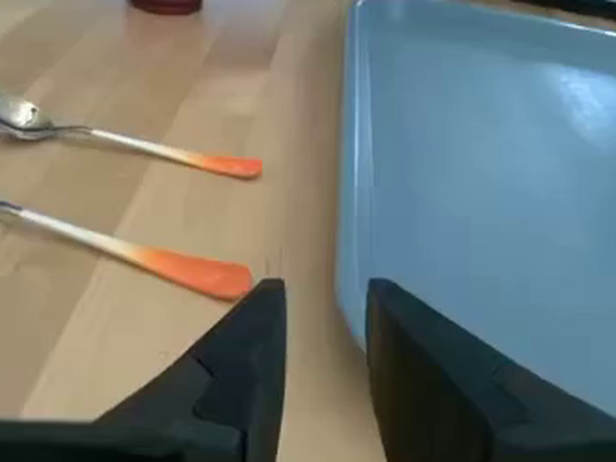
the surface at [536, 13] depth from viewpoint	64 cm
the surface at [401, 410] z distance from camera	8 cm
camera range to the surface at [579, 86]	51 cm
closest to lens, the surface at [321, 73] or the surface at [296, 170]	The surface at [296, 170]
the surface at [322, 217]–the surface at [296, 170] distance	4 cm
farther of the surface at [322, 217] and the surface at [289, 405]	The surface at [322, 217]
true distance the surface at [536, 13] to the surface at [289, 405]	56 cm
